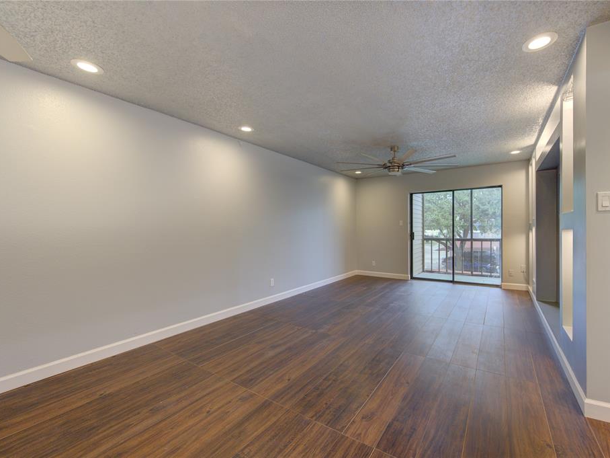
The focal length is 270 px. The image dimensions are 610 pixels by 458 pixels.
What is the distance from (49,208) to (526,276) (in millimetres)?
7161

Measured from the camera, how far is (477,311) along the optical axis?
12.8 feet

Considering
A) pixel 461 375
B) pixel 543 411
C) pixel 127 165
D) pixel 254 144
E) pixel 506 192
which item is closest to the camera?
pixel 543 411

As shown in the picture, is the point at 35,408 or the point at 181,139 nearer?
the point at 35,408

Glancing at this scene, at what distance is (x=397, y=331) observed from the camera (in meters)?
3.19

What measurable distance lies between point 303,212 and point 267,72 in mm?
3175

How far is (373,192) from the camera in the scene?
6.84m

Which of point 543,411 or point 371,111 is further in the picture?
point 371,111

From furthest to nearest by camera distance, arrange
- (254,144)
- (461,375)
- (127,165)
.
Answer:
(254,144) → (127,165) → (461,375)

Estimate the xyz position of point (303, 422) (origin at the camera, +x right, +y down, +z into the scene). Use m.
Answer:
(-0.01, 1.27, 1.78)

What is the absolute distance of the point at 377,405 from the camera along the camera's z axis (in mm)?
1916

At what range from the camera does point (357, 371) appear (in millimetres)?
2369

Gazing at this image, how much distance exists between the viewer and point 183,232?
3412mm

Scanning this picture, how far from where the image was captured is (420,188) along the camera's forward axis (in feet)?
20.2

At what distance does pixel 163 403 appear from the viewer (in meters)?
2.05

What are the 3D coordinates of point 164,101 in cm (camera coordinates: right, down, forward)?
(-148, -135, 294)

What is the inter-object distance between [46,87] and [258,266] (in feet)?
10.00

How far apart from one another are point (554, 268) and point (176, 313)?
5.33 m

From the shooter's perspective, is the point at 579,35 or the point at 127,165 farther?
the point at 127,165

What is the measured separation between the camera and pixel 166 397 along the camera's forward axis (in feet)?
6.92

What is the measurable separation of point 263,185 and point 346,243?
3.01 metres

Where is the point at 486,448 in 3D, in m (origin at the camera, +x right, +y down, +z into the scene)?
(1.05, 1.26, 1.50)

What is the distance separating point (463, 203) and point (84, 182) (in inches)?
258
